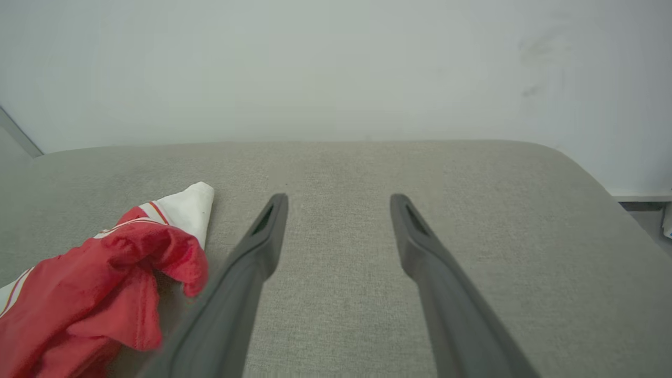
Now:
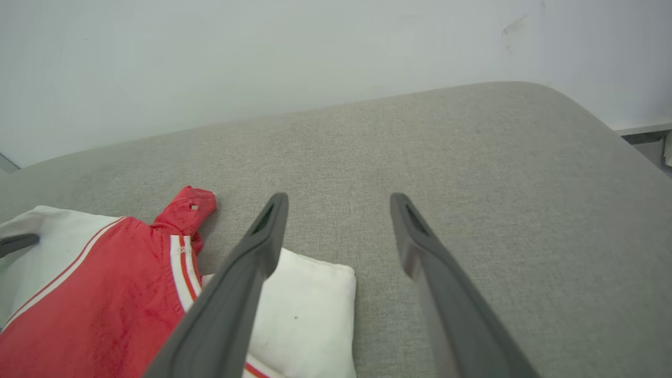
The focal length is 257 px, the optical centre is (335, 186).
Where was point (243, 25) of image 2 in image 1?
[286, 56]
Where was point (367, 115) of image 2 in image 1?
[394, 157]
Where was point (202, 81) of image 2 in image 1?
[237, 98]
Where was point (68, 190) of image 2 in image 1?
[100, 186]
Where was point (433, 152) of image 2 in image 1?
[456, 204]
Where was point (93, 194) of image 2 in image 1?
[127, 195]
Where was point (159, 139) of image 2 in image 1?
[192, 149]
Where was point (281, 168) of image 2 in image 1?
[313, 198]
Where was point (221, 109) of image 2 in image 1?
[250, 126]
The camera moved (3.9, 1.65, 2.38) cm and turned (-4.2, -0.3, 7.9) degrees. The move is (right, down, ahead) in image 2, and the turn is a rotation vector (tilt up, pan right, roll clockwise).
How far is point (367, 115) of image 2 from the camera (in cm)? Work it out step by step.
In image 1: (394, 157)
Lens distortion: small
Corrected for the turn = (394, 157) rotated by (4.2, 0.3, -7.9) degrees = (390, 130)
Parallax in x = 390 - 367 = 23 px
Pixels from centre = 390 - 335 = 55 px
Depth = (focal length × move right - pixels from centre × move ahead) / parallax = (257 × 3.9 - 55 × 2.38) / 23 = (1002.3 - 130.9) / 23 = 871.4 / 23 = 37.9 cm
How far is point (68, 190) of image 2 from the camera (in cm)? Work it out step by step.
In image 1: (100, 186)
Lens distortion: too large to triangulate
Depth ≈ 37.5 cm
